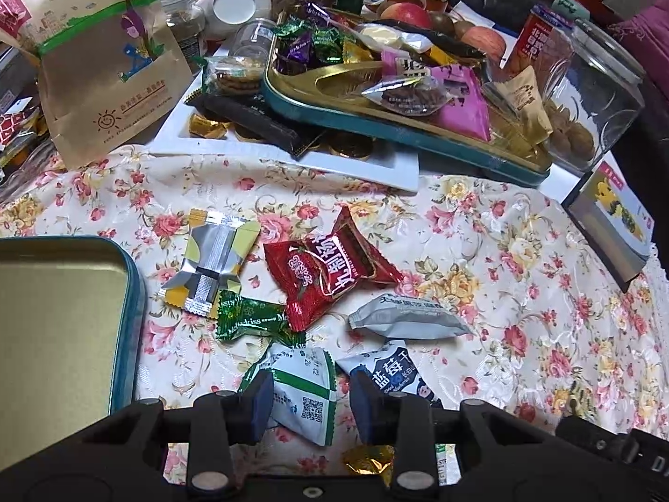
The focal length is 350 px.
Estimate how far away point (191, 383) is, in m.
0.195
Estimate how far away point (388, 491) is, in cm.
5.9
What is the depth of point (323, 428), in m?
0.165
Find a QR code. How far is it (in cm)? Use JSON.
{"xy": [313, 410], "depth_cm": 16.8}
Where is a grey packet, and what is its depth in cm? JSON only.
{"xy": [409, 316], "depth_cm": 19.4}
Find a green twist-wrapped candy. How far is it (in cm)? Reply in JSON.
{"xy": [254, 319], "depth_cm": 19.8}
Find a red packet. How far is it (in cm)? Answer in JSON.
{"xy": [329, 272], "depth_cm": 20.2}
